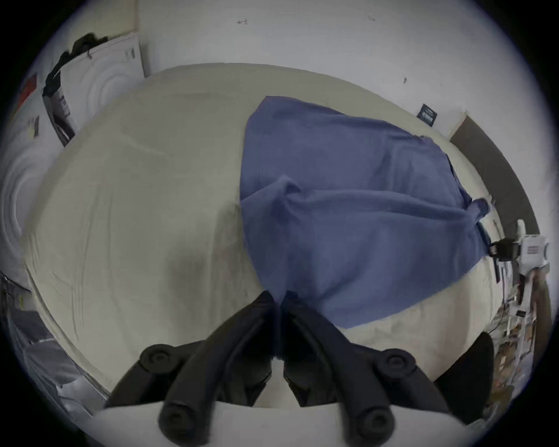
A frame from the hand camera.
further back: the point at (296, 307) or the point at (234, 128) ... the point at (234, 128)
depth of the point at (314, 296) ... 130 mm
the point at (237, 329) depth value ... 66 mm
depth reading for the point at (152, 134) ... 191 mm
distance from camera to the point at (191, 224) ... 139 mm
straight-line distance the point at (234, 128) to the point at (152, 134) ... 144 mm
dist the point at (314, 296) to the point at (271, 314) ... 56 mm
